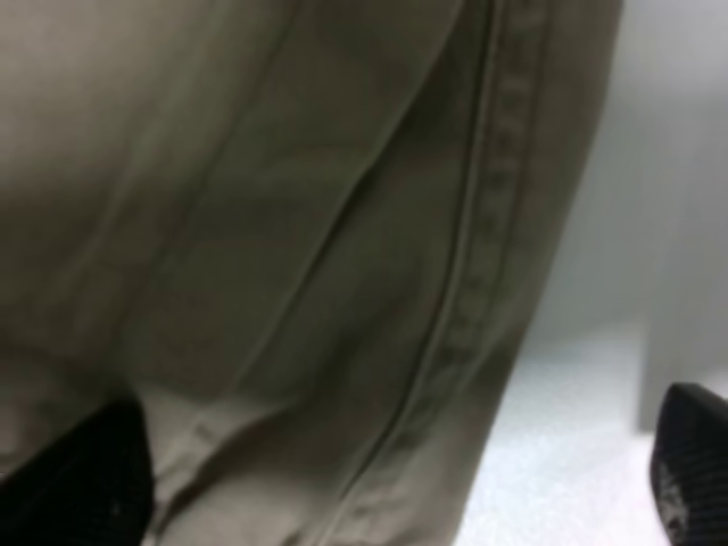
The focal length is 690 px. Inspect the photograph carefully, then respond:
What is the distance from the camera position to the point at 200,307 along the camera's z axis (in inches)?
4.35

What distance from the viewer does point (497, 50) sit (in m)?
0.103

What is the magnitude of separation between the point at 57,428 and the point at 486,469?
0.074 m

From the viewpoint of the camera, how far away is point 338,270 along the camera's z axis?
11.1 centimetres

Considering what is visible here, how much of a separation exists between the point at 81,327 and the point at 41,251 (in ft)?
0.044

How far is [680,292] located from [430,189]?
4.8 cm

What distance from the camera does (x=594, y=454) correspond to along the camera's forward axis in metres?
0.126

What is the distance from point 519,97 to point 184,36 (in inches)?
1.97

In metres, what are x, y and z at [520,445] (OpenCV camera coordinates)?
(0.028, 0.032, 0.125)

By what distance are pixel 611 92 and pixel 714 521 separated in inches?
2.56

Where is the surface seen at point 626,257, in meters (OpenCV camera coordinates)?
(0.044, -0.002, 0.116)

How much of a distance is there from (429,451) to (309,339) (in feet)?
0.094

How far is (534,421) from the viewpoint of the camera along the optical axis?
0.124m

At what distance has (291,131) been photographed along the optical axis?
105mm

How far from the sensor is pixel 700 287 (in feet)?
0.389

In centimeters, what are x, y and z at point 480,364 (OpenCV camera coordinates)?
(2.0, 1.6, 11.6)

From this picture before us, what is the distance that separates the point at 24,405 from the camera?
0.376 feet

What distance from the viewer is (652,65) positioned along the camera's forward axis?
0.107 m
